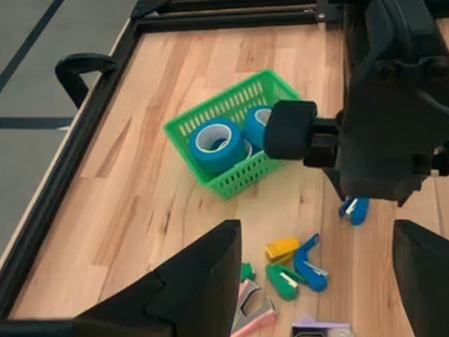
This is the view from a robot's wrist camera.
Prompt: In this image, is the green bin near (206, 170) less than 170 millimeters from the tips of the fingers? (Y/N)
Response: N.

